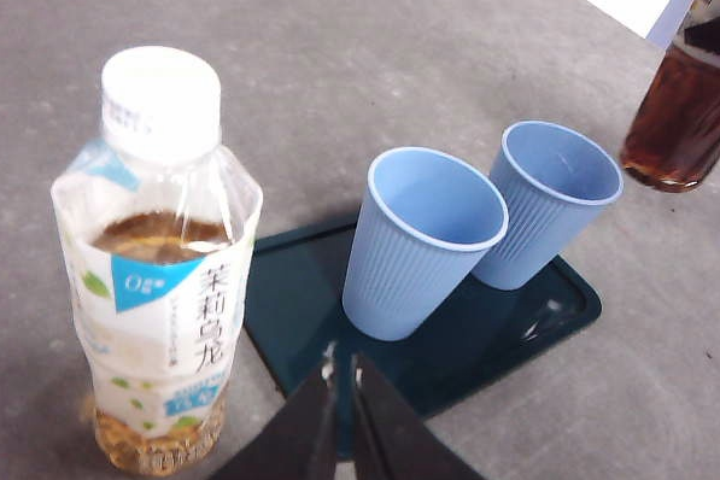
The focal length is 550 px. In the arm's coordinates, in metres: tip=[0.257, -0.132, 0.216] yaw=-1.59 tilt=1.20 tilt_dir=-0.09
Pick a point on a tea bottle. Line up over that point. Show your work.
Tea bottle: pixel (159, 265)
Spot straight below the gripper: below the picture
Gap right in the picture ≈ -0.052 m
Gap up in the picture ≈ 0.039 m
Picture right, in the arm's axes = (cos(yaw), sin(yaw)) = (cos(-1.59), sin(-1.59)) = (-0.019, -1.000)
Picture up, in the arm's axes = (-sin(yaw), cos(yaw)) = (1.000, -0.019)
Move = gap right · picture right + gap up · picture up = -0.052 · (-0.019, -1.000) + 0.039 · (1.000, -0.019) = (0.040, 0.051) m
Goal = tip + move = (0.257, -0.132) + (0.040, 0.051) = (0.297, -0.081) m
Length of the move = √(0.040² + 0.051²) = 0.065 m
Lined up before moving (within 0.02 m)? 0.065 ≥ 0.02, so no
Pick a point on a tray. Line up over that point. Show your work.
Tray: pixel (517, 334)
Spot straight below the gripper: below the picture
Gap right in the picture ≈ 0.162 m
Gap up in the picture ≈ 0.181 m
Picture right, in the arm's axes = (cos(yaw), sin(yaw)) = (cos(-1.59), sin(-1.59)) = (-0.019, -1.000)
Picture up, in the arm's axes = (-sin(yaw), cos(yaw)) = (1.000, -0.019)
Move = gap right · picture right + gap up · picture up = 0.162 · (-0.019, -1.000) + 0.181 · (1.000, -0.019) = (0.178, -0.165) m
Goal = tip + move = (0.257, -0.132) + (0.178, -0.165) = (0.435, -0.297) m
Length of the move = √(0.178² + (-0.165)²) = 0.243 m
Lined up before moving (within 0.02 m)? 0.243 ≥ 0.02, so no
